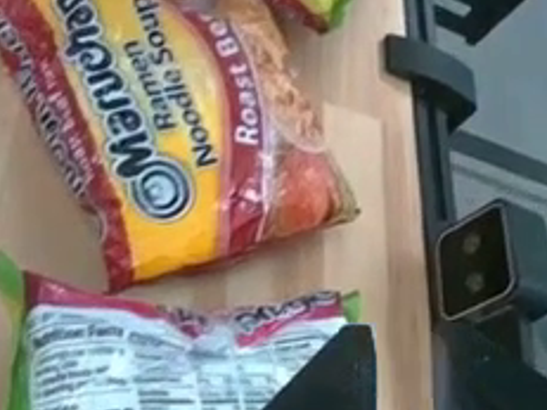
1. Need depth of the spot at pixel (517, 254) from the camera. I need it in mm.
It's about 305 millimeters away.
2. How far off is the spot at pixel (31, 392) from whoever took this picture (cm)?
21.6 centimeters or so.
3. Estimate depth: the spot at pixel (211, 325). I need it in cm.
Depth: 25.1 centimeters.
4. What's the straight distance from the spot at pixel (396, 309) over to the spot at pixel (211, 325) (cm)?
About 11.1 centimeters, straight-line.
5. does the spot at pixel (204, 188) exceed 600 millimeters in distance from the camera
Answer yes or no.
No.
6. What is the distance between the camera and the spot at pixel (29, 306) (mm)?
It's about 228 millimeters away.
